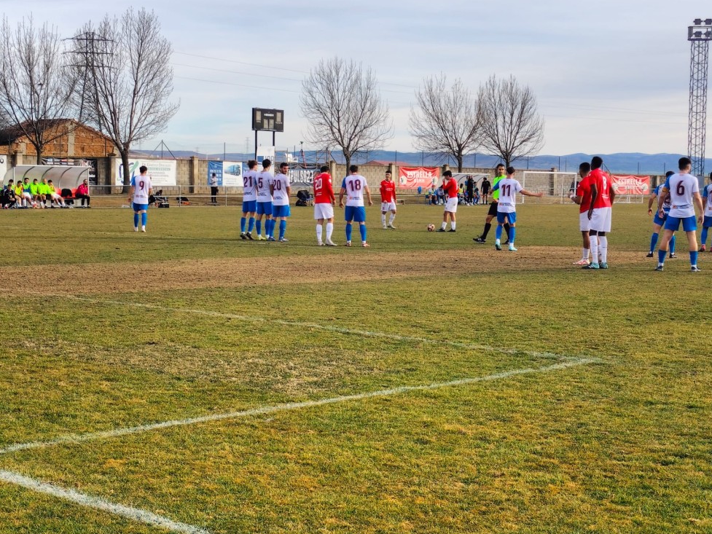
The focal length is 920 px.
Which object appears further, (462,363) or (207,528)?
(462,363)

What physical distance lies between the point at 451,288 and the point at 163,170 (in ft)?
158

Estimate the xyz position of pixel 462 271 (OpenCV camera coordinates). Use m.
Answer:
(1.87, 0.08, 16.10)

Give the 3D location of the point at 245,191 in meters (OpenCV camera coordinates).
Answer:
(-2.90, -1.99, 24.00)

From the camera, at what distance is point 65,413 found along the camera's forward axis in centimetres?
603

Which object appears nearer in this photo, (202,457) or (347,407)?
(202,457)

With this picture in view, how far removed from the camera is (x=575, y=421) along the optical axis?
19.7 ft

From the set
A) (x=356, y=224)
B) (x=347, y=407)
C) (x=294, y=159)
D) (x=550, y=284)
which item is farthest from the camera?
(x=294, y=159)

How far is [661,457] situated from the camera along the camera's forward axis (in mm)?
5238

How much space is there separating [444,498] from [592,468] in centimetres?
99

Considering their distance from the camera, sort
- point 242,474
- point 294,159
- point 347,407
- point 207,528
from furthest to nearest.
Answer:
point 294,159 → point 347,407 → point 242,474 → point 207,528

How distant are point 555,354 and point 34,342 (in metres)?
4.85

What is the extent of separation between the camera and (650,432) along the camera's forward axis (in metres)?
5.73

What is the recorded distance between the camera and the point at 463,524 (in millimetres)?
4215

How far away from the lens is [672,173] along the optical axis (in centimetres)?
1667

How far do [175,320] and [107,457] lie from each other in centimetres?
500

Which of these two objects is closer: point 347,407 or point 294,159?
point 347,407

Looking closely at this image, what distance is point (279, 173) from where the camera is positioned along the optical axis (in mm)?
22587

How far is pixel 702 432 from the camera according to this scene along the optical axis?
18.9 ft

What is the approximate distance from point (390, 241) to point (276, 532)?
19.8 meters

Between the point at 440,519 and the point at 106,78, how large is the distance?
64.5 m

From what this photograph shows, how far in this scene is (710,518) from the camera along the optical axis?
14.1 feet

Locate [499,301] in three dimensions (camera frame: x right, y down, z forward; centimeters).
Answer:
(187, 45, 1192)
